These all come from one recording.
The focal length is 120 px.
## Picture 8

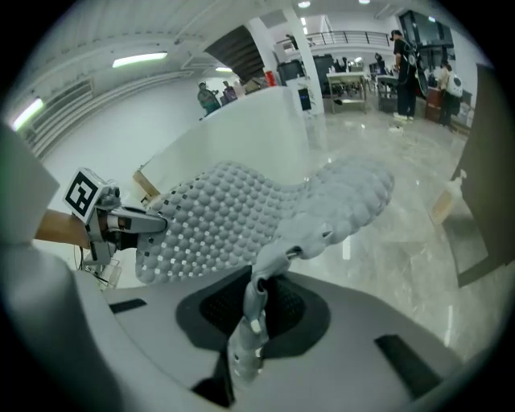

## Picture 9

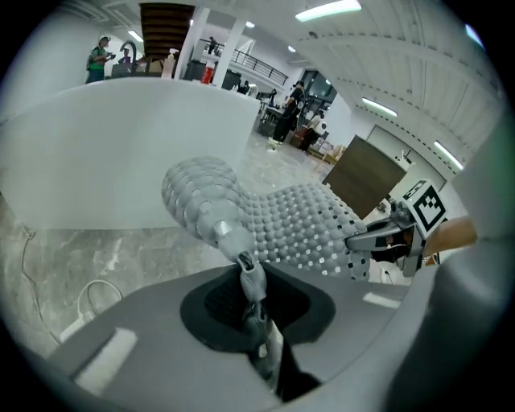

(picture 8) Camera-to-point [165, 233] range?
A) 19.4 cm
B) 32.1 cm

A) 19.4 cm

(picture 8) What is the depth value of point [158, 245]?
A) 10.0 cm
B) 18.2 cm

B) 18.2 cm

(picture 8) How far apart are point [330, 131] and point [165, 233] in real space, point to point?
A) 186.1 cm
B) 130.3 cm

A) 186.1 cm

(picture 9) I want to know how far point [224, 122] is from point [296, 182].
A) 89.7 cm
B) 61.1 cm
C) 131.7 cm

C) 131.7 cm

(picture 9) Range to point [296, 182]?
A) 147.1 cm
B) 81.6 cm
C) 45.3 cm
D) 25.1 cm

A) 147.1 cm

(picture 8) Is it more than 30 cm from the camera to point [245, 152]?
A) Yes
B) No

A) Yes

